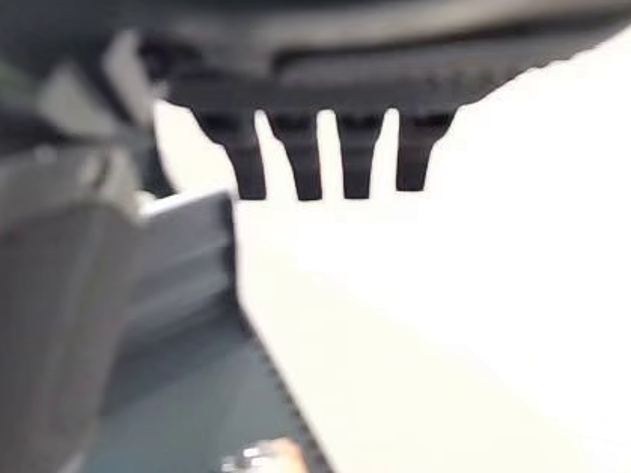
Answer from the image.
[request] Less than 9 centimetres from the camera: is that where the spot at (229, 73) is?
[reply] yep
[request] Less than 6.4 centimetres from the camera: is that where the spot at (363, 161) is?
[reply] nope
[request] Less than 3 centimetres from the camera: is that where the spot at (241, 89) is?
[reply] nope
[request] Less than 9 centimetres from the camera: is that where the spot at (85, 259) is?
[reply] yep
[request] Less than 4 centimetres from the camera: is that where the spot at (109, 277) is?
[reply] nope
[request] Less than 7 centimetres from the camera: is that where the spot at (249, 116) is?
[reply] nope
